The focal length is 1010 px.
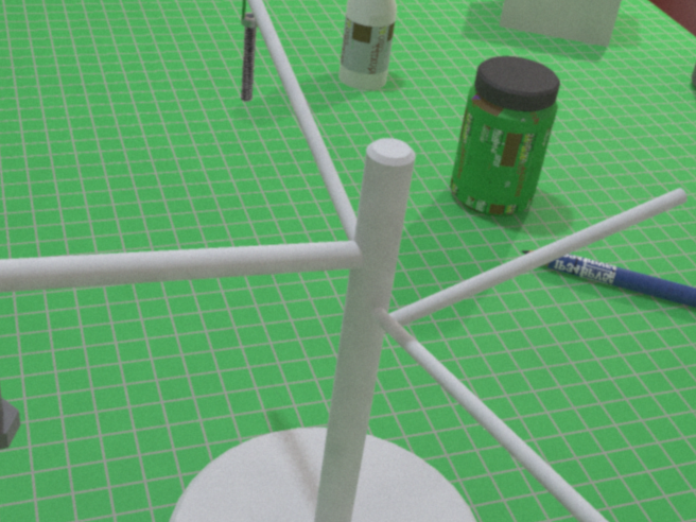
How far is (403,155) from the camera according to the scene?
0.34 m

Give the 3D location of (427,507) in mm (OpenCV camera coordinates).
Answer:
(39, 122, 500)

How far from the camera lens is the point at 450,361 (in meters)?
0.61

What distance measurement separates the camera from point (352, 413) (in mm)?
413

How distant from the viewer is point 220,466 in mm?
507

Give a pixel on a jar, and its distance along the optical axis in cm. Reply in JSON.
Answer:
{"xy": [504, 135], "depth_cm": 69.7}

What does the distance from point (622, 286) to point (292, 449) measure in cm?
28.2

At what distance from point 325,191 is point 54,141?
0.680 feet

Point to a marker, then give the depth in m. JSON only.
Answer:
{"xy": [636, 281], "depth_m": 0.680}

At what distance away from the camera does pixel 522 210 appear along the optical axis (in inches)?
29.19

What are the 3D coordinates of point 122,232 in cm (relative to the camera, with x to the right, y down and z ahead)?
(-15.1, -1.9, 67.6)

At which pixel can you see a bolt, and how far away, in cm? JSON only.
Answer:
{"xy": [248, 56], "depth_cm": 48.2}

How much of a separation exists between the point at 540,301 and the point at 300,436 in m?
0.22

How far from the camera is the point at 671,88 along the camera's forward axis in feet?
3.13

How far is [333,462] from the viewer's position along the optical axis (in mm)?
433

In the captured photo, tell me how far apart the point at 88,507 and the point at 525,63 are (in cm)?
42.7

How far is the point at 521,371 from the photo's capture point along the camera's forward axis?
610 mm
